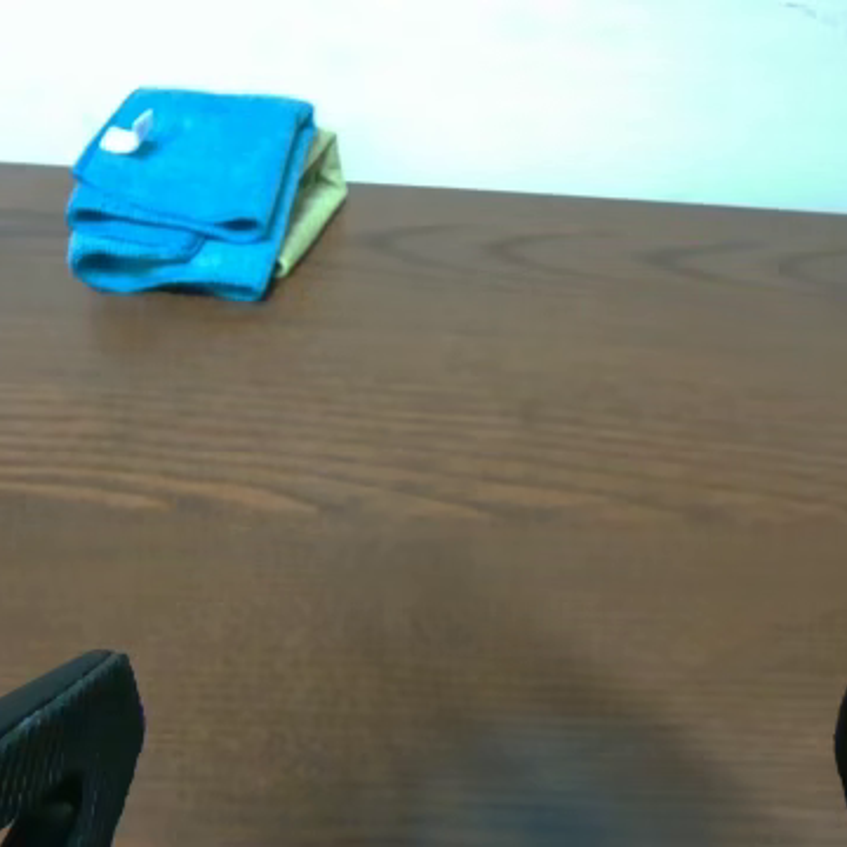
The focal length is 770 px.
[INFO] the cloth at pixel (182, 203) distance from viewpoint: 43 centimetres
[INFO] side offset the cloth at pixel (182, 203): Left 17 centimetres
